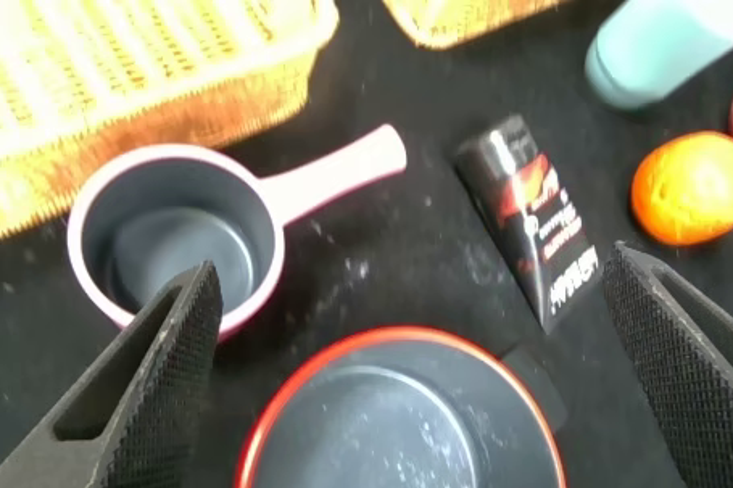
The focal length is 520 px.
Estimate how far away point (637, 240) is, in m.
0.388
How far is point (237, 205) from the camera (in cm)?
26.1
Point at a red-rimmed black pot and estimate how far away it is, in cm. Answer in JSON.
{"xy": [400, 475], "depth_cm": 27.9}
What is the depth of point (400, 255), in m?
0.318
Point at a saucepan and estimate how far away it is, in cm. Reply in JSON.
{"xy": [174, 210], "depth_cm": 27.8}
